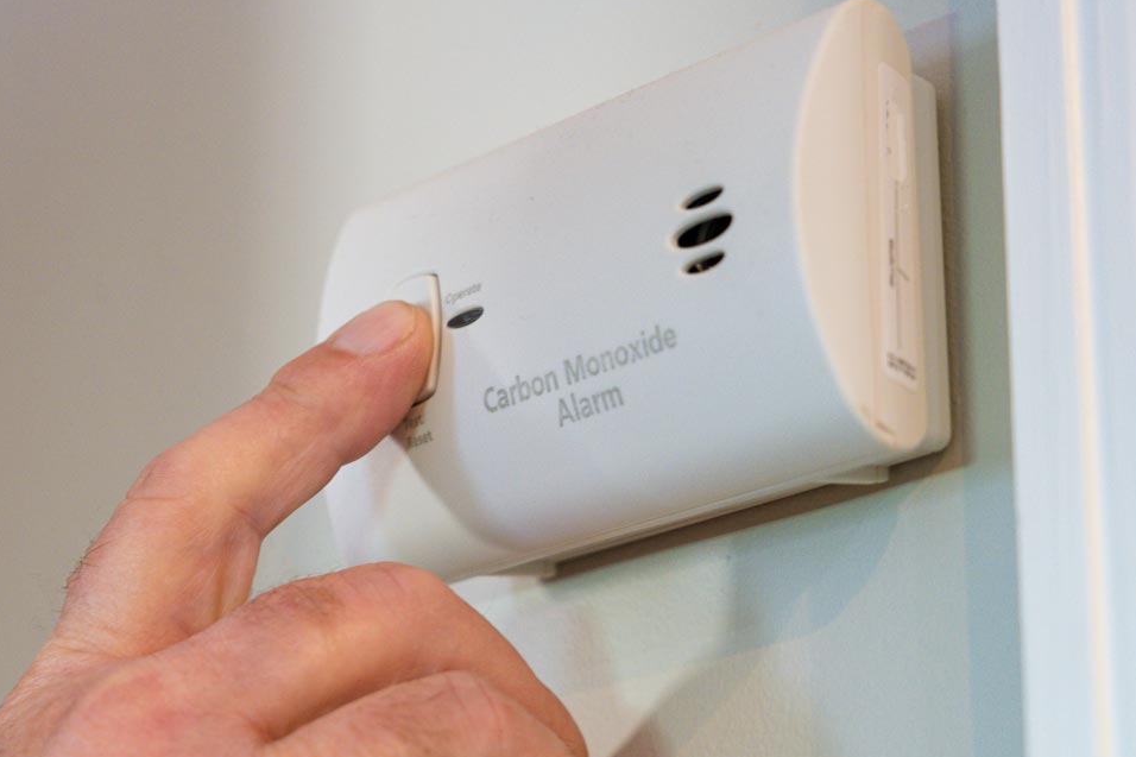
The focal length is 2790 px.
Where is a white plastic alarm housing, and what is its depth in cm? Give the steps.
Position in the image: (660, 309)
Edge pixels: (333, 506), (932, 144)
Size in pixels = √((932 - 333)² + (506 - 144)²) = 700 px
Real size ≈ 13.5 cm
Distance from the camera = focal length · real size / size in pixels = 2790 · 13.5 / 700 = 53.8 cm
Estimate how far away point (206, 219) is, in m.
0.73
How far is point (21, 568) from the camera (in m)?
0.76
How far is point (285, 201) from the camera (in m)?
0.71
